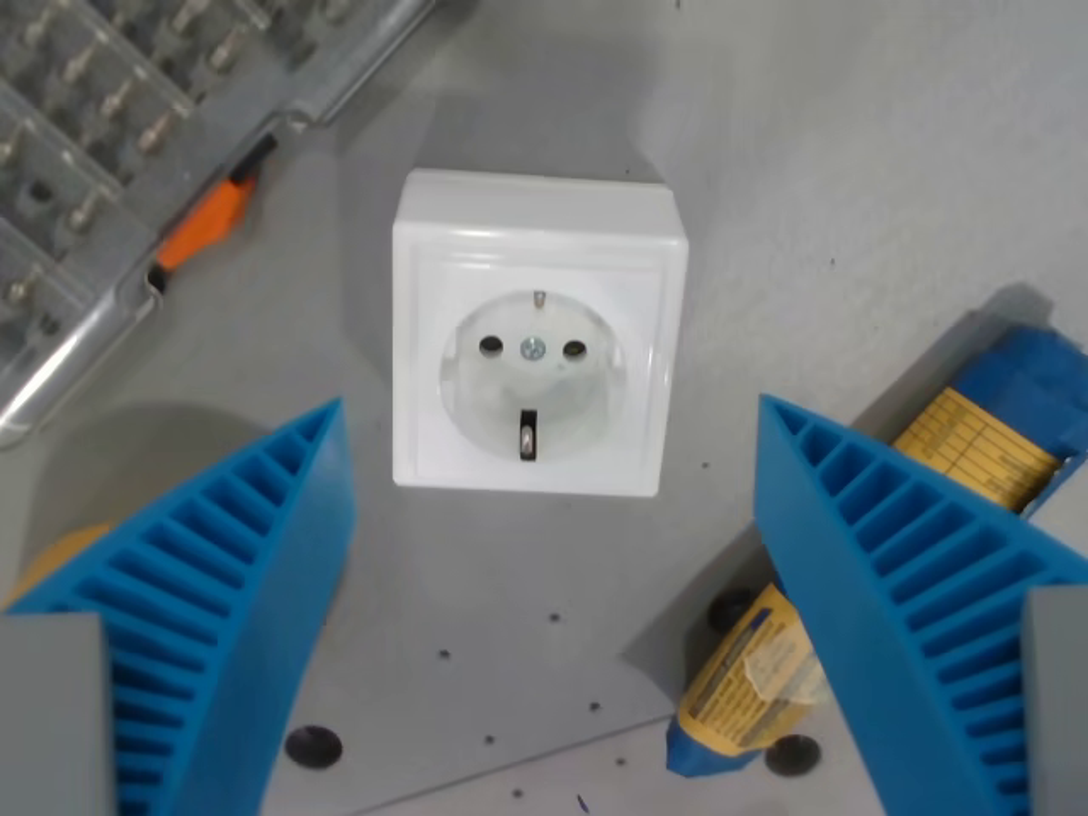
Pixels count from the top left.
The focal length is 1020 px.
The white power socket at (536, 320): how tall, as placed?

I'd say 0.050 m.

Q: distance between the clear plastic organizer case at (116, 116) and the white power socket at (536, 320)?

Roughly 0.099 m.

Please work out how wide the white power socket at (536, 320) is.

It's about 0.059 m across.

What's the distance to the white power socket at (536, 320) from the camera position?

Looks like 0.228 m.

